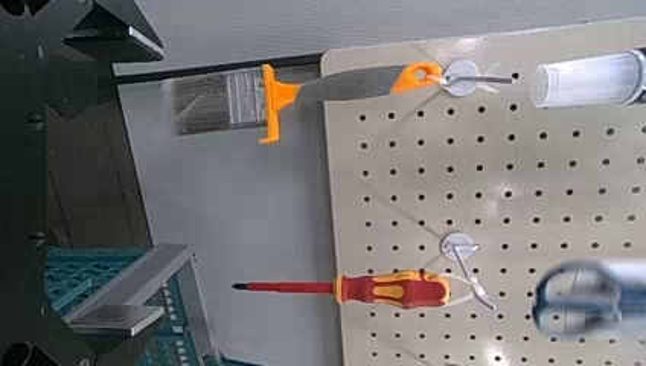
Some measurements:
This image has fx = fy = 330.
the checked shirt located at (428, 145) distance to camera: not visible
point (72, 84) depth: 0.35 m
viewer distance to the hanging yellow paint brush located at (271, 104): 0.28 m
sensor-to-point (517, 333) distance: 0.38 m
